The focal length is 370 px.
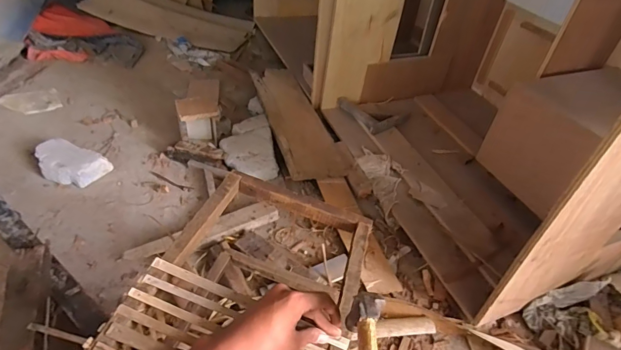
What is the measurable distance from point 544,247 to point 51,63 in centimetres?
196.4

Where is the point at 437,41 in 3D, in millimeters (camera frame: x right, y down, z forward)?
(492, -515, 1450)

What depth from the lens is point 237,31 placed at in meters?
2.022

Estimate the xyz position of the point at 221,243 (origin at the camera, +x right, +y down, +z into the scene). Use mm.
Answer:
(-234, 179, 979)

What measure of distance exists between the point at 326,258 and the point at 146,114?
36.74 inches

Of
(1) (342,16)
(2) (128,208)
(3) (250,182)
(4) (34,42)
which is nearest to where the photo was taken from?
(3) (250,182)

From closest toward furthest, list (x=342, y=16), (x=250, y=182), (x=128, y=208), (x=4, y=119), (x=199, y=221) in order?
(x=199, y=221) → (x=250, y=182) → (x=128, y=208) → (x=342, y=16) → (x=4, y=119)

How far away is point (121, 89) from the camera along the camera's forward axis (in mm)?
1551

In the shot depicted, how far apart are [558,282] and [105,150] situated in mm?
1367

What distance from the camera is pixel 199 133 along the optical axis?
1.248 m

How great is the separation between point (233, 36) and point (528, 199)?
159.3cm

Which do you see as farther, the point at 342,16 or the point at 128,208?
the point at 342,16

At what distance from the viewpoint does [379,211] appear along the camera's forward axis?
3.717 ft

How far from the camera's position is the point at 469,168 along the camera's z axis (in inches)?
50.24

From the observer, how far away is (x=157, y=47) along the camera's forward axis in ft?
6.076

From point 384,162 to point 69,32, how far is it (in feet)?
5.521

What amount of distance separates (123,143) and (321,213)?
0.964m

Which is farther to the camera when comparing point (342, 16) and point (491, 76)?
point (491, 76)

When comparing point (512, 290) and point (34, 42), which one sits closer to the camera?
point (512, 290)

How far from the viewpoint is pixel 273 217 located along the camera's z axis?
3.463 feet

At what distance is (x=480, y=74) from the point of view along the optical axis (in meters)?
1.614

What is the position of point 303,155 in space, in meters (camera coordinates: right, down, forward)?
(-0.023, -0.064, 1.217)

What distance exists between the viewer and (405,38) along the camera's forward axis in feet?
6.348
